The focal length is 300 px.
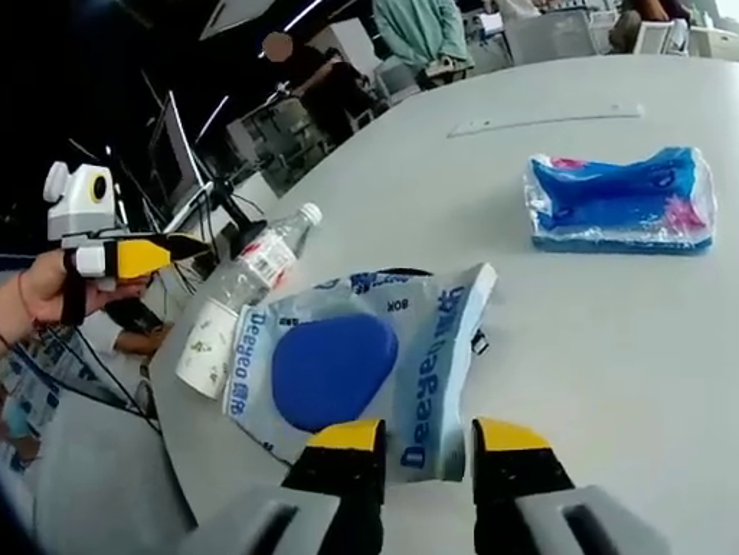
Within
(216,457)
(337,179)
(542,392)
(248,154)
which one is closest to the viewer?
(542,392)

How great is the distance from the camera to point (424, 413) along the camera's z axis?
0.108 m

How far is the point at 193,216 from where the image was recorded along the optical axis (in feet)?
1.867

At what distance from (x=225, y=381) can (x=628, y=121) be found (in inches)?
20.56

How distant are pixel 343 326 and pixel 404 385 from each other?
67mm

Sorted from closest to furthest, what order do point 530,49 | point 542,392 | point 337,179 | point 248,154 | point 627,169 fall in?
point 542,392, point 627,169, point 337,179, point 530,49, point 248,154

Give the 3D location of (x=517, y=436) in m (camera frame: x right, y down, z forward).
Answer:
(0.042, 0.047, 0.073)

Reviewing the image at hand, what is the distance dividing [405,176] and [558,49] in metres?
1.403

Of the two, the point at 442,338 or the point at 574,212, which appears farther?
the point at 574,212

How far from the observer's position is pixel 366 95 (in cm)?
289.5

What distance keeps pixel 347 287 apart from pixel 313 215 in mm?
194

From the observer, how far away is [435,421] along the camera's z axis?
0.099m

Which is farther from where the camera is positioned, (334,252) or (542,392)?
(334,252)

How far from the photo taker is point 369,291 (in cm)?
19.1

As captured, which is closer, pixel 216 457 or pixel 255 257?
pixel 216 457

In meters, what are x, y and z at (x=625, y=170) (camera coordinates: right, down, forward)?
(0.167, -0.075, 0.140)

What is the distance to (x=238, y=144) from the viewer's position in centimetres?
467.0

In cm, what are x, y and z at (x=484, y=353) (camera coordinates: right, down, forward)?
(6.2, 4.2, 15.2)

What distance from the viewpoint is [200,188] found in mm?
554

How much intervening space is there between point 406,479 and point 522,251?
0.527ft

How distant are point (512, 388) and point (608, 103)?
0.430 metres

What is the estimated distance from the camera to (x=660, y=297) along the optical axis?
0.344 ft

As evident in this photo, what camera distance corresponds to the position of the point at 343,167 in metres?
0.604
